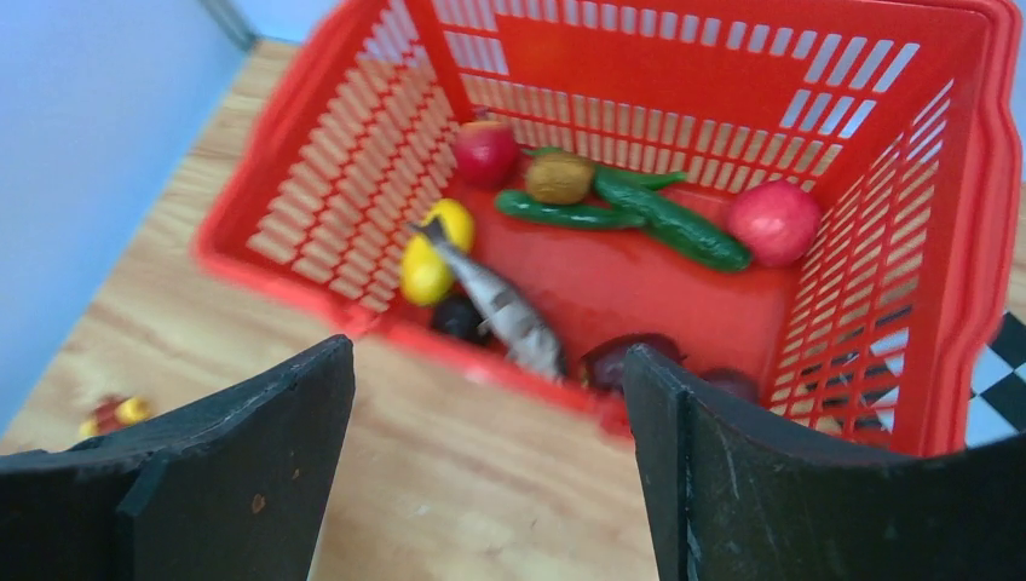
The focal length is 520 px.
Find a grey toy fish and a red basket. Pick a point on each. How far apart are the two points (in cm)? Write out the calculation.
Grey toy fish: at (496, 303), depth ≈ 46.7 cm
Red basket: at (968, 182), depth ≈ 26.2 cm
Offset in the image plane ≈ 25.4 cm
Depth offset = 46.7 − 26.2 = 20.5 cm
Total distance = √(offset in the image plane² + depth offset²) = √(25.4² + 20.5²) = 32.6 cm
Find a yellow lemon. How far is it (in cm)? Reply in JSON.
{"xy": [425, 279], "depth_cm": 51.2}
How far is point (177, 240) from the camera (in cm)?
66.5
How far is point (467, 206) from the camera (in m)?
0.585
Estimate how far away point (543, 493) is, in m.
0.473
